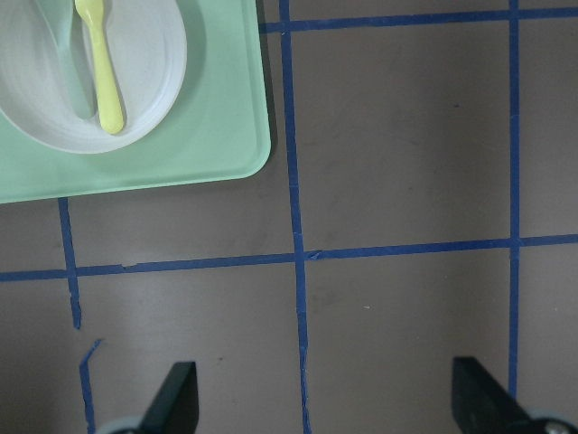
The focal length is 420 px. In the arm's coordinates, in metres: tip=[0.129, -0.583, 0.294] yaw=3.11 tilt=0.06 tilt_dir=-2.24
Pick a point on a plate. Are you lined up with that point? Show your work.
Plate: at (145, 29)
Spot straight below the gripper: (295, 256)
Error right in the image ≈ -0.140 m
Error up in the image ≈ 0.232 m
Image right, in the arm's axes = (cos(yaw), sin(yaw)) = (cos(3.11), sin(3.11)) = (-1.000, 0.032)
Image up, in the arm's axes = (-sin(yaw), cos(yaw)) = (-0.032, -1.000)
Move = error right × image right + error up × image up = -0.140 × (-1.000, 0.032) + 0.232 × (-0.032, -1.000) = (0.133, -0.236) m
Target = tip + move = (0.129, -0.583) + (0.133, -0.236) = (0.262, -0.819) m
Distance to move = √(0.133² + (-0.236)²) = 0.271 m
Lined up (within 0.02 m)? 0.271 ≥ 0.02, so no
